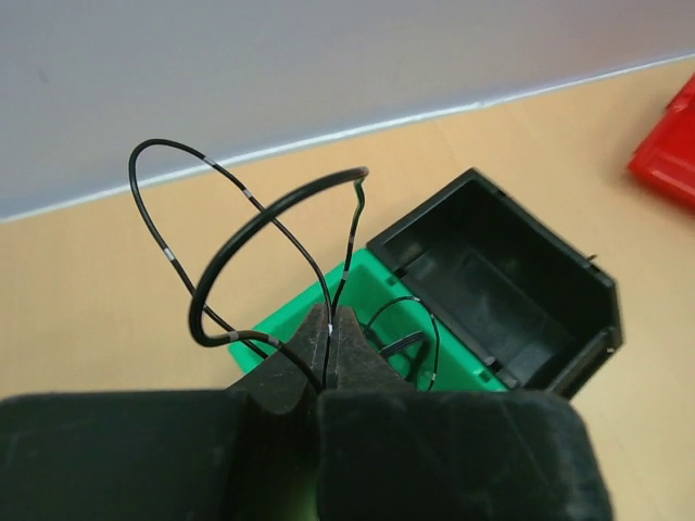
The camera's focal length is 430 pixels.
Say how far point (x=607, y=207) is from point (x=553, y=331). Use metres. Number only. 0.156
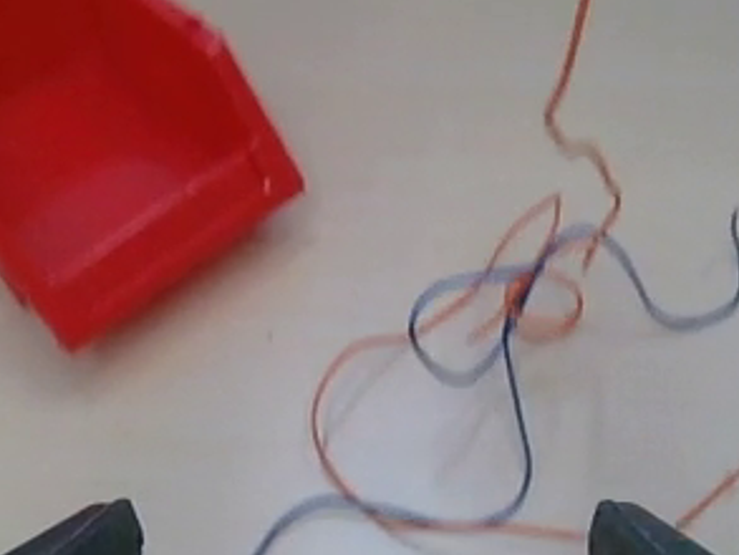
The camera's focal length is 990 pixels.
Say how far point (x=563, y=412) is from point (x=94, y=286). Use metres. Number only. 0.187
